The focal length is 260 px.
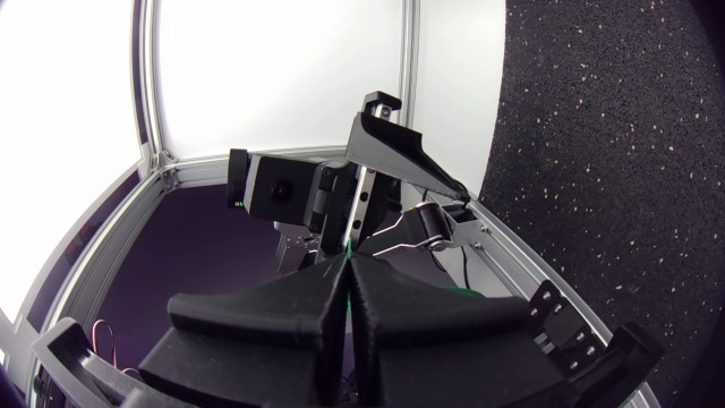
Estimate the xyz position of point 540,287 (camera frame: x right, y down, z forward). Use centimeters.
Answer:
(27.8, 14.1, 28.4)

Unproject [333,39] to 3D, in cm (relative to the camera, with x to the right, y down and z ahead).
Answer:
(-5.0, -41.7, 61.8)

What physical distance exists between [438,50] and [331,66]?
0.962ft

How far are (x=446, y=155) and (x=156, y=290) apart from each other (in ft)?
5.898

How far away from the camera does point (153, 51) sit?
1.542 feet

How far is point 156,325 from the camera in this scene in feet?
3.350

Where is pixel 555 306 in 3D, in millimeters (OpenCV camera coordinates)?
(286, 162, 250)

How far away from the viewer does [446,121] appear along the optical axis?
1.879 feet

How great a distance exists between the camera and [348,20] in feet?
1.976

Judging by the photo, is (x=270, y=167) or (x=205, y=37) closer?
(x=270, y=167)

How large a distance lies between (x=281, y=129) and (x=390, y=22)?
448 millimetres

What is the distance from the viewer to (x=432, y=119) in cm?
63.8

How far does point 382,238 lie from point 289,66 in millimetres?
511

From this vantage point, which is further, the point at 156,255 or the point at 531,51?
the point at 156,255

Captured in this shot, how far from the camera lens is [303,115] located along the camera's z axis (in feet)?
2.287

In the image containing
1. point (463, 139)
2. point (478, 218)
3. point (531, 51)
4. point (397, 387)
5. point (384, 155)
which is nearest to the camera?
point (397, 387)

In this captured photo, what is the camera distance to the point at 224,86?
1.979ft

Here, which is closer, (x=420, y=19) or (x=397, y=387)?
(x=397, y=387)

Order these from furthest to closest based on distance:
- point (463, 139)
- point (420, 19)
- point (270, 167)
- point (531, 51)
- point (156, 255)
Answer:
point (156, 255)
point (420, 19)
point (463, 139)
point (531, 51)
point (270, 167)

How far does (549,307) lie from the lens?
0.849 ft

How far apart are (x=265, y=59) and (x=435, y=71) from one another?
0.448 m

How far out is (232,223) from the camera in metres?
2.015

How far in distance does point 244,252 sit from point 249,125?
132.7 centimetres
